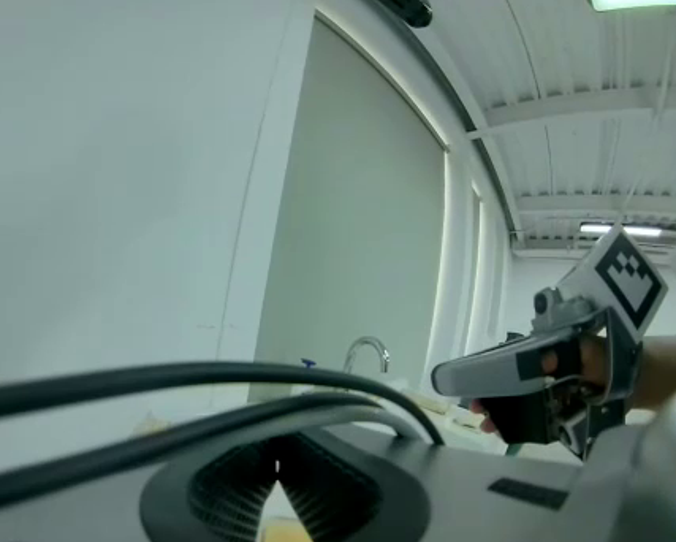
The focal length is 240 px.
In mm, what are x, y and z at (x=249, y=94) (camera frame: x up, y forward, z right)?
(462, 519, -201)

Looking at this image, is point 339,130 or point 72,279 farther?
point 339,130

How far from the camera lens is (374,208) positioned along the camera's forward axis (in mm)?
1175

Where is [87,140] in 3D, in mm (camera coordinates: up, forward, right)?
(266, 266, -438)

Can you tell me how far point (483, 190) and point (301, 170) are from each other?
7.900 feet

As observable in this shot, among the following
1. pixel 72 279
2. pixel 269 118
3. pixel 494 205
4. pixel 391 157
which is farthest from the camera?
pixel 494 205

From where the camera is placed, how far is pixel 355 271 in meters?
1.075

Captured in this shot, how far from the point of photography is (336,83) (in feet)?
3.280

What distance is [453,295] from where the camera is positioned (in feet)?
5.741

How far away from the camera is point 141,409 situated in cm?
32.7

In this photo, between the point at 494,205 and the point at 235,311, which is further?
the point at 494,205

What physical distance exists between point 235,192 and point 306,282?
0.453m

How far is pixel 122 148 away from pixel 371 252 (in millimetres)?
1018

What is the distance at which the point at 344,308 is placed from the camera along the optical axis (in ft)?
3.369

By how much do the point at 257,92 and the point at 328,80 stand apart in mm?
611

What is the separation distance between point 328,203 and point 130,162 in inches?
27.92

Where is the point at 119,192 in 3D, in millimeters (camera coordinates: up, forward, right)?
(161, 319, -390)

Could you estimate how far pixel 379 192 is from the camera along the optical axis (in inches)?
47.49

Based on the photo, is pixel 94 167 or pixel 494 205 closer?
pixel 94 167

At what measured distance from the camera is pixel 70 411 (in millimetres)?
221

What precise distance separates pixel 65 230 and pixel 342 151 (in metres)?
1.008

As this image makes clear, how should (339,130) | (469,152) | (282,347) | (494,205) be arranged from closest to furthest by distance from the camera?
(282,347) < (339,130) < (469,152) < (494,205)

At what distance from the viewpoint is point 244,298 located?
1.688 feet
